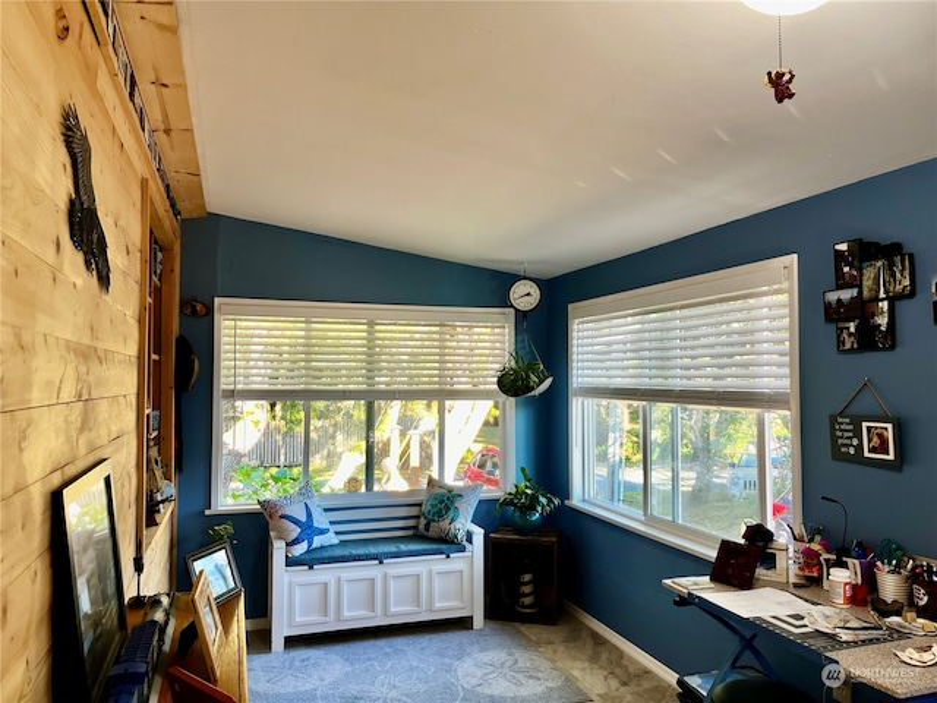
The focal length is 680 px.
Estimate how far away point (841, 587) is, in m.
2.393
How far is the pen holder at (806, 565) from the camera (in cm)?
261.9
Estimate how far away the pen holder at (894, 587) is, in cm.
230.5
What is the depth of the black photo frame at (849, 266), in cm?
261.3
